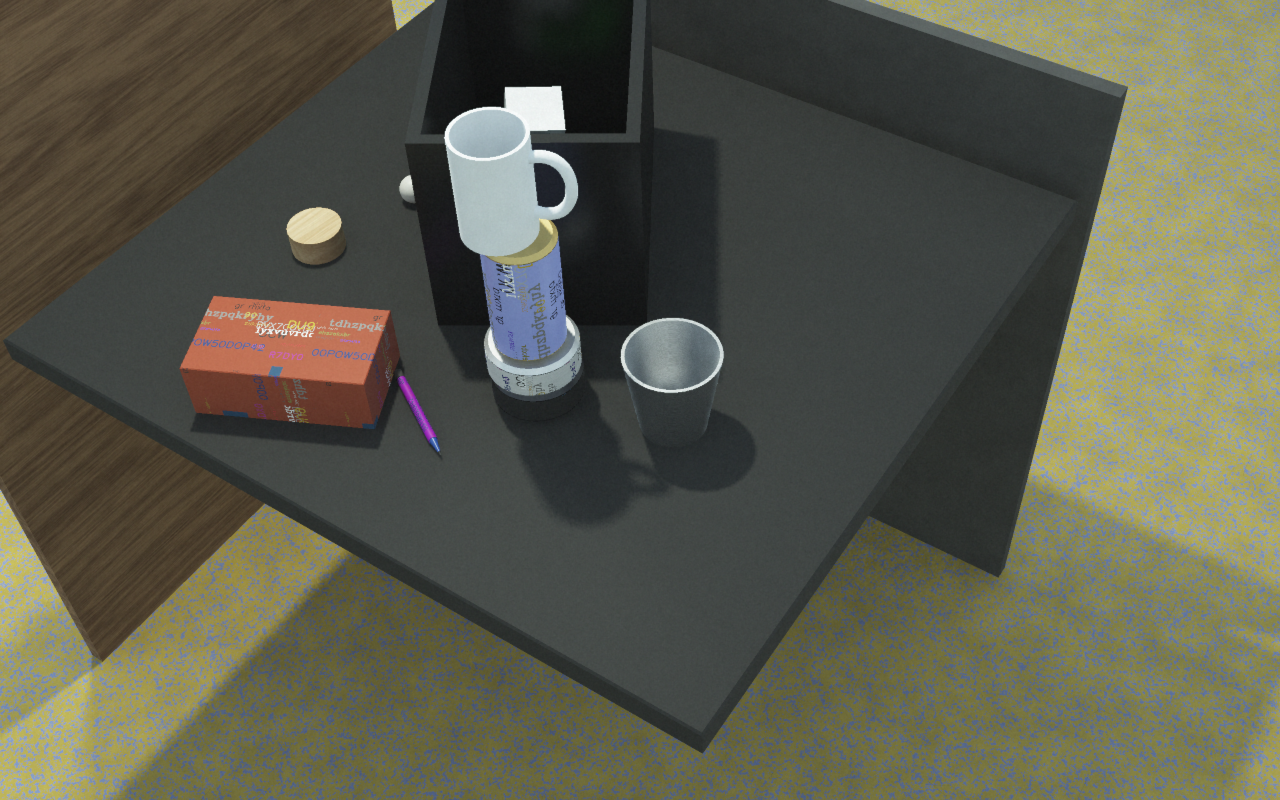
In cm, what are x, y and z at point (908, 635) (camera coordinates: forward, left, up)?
(200.7, -35.6, -31.2)

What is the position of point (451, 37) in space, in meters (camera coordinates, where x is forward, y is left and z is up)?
(1.452, 0.181, 0.347)

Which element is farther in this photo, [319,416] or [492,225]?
[319,416]

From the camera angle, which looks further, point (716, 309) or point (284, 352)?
point (716, 309)

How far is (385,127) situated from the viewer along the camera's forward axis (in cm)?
165.6

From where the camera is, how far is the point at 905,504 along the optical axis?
2.075m

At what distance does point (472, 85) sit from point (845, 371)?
0.510 meters

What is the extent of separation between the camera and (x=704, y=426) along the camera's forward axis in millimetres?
1339

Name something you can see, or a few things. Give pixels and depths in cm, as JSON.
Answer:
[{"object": "pen", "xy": [416, 409], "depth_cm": 136.9}, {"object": "mug", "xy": [500, 181], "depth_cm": 117.4}]

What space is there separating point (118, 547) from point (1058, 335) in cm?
119.8

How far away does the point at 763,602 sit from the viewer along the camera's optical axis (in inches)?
48.39

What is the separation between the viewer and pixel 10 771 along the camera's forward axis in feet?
6.277

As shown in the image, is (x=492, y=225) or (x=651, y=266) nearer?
(x=492, y=225)

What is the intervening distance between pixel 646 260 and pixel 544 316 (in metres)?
0.184

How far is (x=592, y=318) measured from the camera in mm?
1438

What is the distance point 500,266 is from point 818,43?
0.573m

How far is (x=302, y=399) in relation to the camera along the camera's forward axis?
4.421 ft

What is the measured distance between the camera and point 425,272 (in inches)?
59.07
